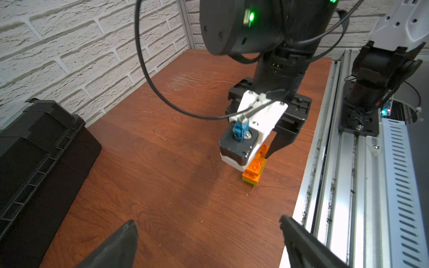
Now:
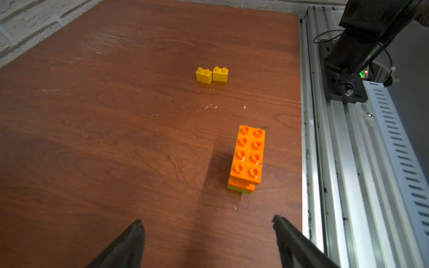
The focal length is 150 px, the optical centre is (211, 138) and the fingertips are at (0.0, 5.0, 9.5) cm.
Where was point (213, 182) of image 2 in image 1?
[234, 177]
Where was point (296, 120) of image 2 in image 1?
[307, 145]
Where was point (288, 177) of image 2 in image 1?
[289, 183]
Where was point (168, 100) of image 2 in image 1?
[214, 122]
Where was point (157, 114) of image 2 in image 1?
[206, 131]
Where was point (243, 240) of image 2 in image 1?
[248, 214]
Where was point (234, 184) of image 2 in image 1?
[245, 176]
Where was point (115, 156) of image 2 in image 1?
[179, 153]
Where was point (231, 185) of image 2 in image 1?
[244, 177]
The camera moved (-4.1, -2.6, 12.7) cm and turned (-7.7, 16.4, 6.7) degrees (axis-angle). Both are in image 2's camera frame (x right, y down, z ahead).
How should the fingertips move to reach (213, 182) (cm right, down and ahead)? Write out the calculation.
Match in image 1: (234, 177)
Lens distortion: small
Corrected for the turn = (234, 177) rotated by (7.7, -16.4, -6.7) degrees = (194, 155)
Disparity in y = 155 − 182 = -27 px
Pixels from centre = 155 − 138 = 17 px
Depth = (focal length × move down − pixels from centre × move ahead) ÷ disparity = (150 × (-2.6) − 17 × 12.7) ÷ (-27) = (-390 − 215.9) ÷ (-27) = -605.9 ÷ (-27) = 22.4 cm
Right of the camera ≈ 0.3 cm
Down from the camera ≈ 6.2 cm
Offset = (right, down, depth) − fingertips = (0.3, 6.2, 22.4) − (0.0, 5.0, 9.5) = (0.3, 1.2, 12.9) cm
If I closed now, would that point be between the fingertips? no
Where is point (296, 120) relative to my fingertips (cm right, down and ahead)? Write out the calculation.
Match in image 1: (307, 145)
Lens distortion: small
Corrected for the turn = (307, 145) rotated by (7.7, -16.4, -6.7) degrees = (254, 117)
Disparity in x = 254 − 296 = -42 px
Pixels from centre = 254 − 211 = 43 px
Depth = (focal length × move right − pixels from centre × move ahead) ÷ disparity = (150 × (-4.1) − 43 × 12.7) ÷ (-42) = (-615 − 546.1) ÷ (-42) = -1161.1 ÷ (-42) = 27.6 cm
Right of the camera ≈ 15.8 cm
Down from the camera ≈ -3.0 cm
Offset = (right, down, depth) − fingertips = (15.8, -3.0, 27.6) − (0.0, 5.0, 9.5) = (15.8, -8.0, 18.1) cm
If I closed now, would that point be between the fingertips? no
